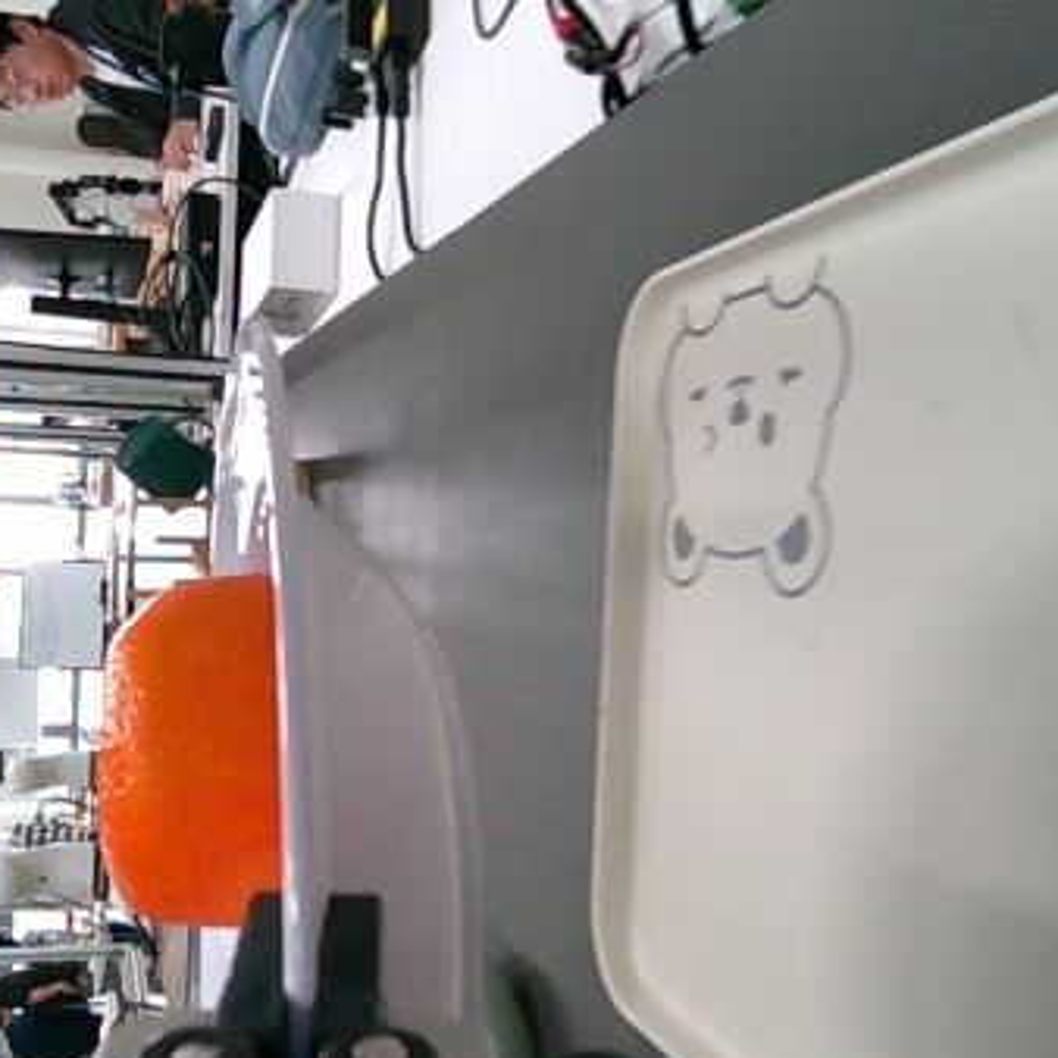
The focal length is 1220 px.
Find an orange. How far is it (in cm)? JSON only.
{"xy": [192, 668], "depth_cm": 20.2}
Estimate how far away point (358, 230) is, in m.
1.047
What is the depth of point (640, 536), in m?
0.462
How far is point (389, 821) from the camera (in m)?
0.164
